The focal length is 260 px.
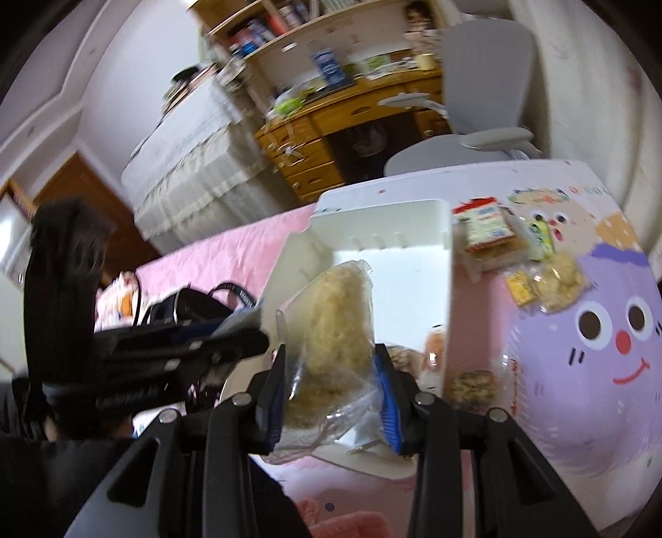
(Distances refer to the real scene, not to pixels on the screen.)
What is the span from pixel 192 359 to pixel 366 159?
5.635 feet

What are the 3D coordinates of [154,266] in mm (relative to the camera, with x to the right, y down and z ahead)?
(-1119, -117, 1307)

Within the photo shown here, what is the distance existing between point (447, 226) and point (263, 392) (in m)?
0.281

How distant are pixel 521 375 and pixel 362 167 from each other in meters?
1.683

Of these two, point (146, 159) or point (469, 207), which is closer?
point (469, 207)

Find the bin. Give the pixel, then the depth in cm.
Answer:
[372,219], 36.4 cm

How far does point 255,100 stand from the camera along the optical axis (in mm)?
1204

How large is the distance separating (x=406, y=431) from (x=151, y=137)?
2.222 m

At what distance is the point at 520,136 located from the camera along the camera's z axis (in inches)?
16.18

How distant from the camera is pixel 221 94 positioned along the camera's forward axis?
1.049 metres

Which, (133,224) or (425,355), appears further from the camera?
(133,224)

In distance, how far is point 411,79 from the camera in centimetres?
81.5

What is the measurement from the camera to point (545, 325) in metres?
0.226

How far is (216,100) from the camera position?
3.487ft

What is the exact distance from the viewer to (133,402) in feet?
0.250

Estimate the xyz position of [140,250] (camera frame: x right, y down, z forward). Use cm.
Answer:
(-241.6, -43.2, 249.9)

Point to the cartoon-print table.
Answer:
(600, 372)

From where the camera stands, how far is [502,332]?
254 millimetres

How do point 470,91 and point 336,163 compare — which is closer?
point 470,91
